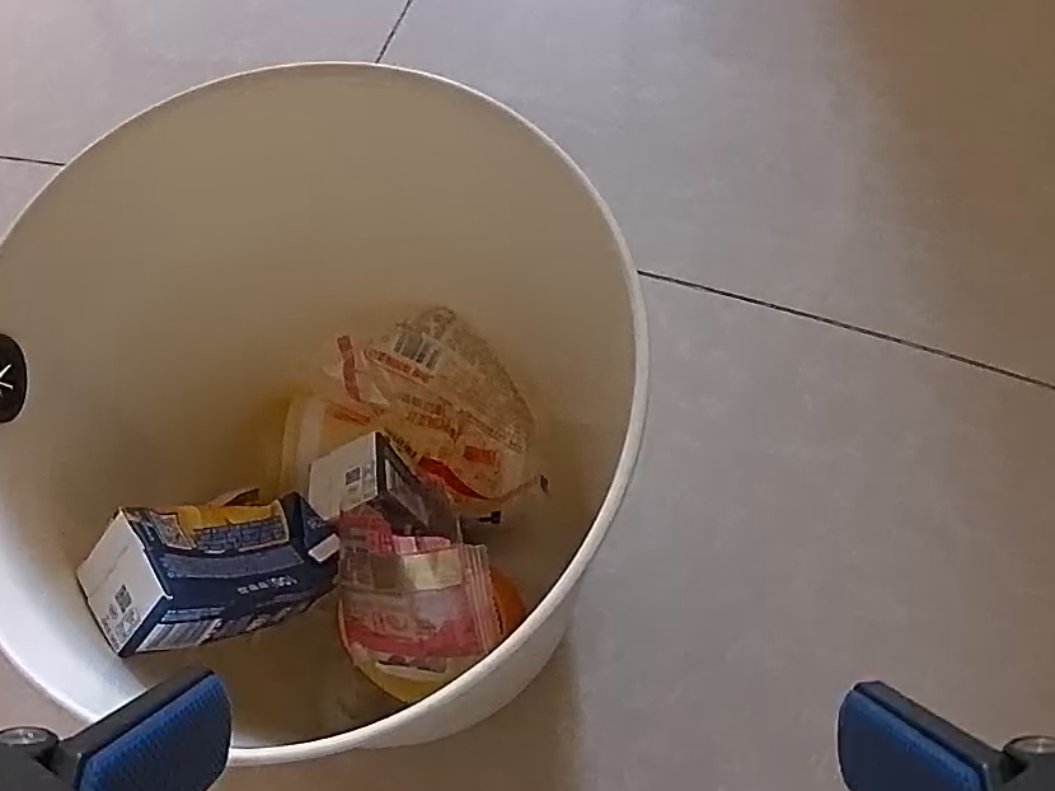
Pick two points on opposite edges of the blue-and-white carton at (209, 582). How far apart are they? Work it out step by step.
Actual size: about 5.5 cm
Edges: (200, 505), (217, 643)
Apparent size = sqrt((217 - 200)^2 + (643 - 505)^2) = 139 px
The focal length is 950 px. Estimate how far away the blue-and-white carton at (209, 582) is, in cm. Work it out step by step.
Distance from the camera = focal length * actual size / apparent size = 950 * 5.5 / 139 = 37.6 cm
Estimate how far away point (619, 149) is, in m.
0.627
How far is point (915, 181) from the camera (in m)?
0.613
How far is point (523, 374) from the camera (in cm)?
44.7
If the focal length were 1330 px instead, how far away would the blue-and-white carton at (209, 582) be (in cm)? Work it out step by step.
Distance from the camera = focal length * actual size / apparent size = 1330 * 5.5 / 139 = 52.6 cm
